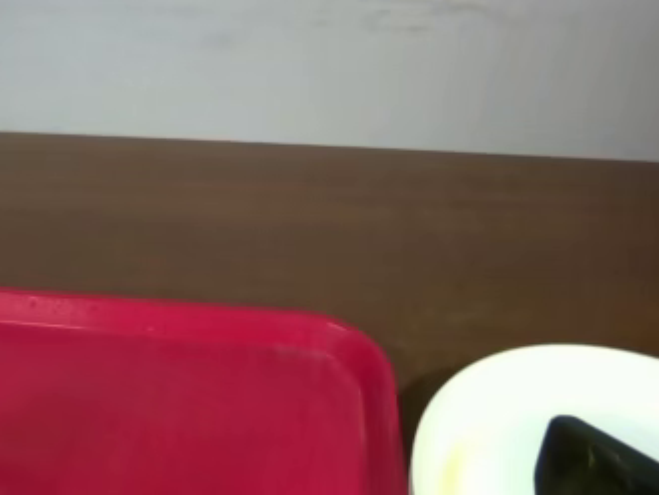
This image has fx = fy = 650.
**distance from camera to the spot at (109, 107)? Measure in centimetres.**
59.7 cm.

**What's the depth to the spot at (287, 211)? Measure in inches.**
20.1 in.

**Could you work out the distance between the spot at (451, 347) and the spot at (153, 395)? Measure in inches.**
6.7 in.

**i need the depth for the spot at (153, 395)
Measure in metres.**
0.330 m.

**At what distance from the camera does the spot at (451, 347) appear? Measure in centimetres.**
38.9 cm.

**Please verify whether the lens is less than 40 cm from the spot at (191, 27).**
No.

